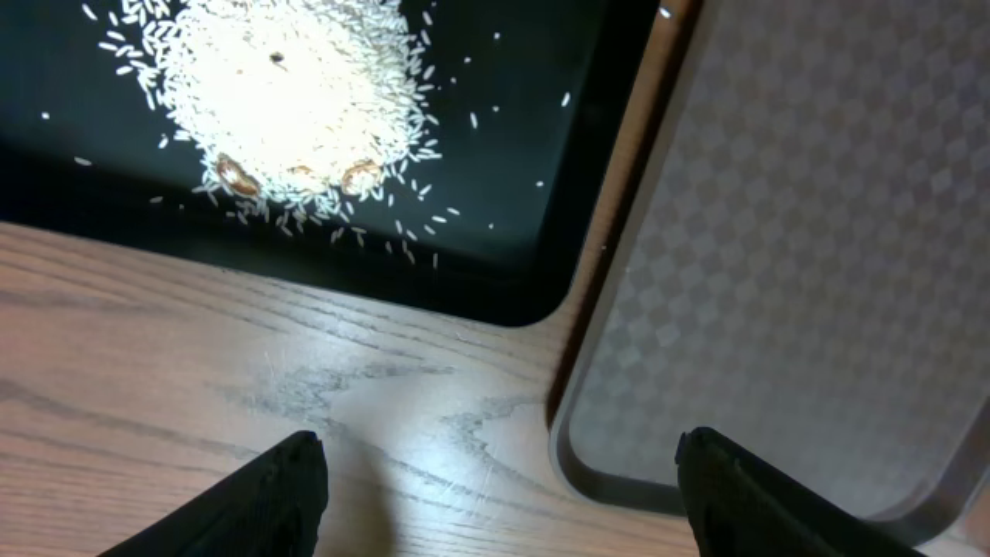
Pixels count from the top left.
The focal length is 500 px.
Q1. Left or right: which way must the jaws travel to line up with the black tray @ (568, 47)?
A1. right

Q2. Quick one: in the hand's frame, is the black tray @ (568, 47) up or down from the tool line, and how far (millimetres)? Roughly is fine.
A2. up 67 millimeters

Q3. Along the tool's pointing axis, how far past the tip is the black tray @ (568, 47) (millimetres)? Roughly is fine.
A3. 185 millimeters

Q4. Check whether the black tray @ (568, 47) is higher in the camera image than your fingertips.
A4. yes

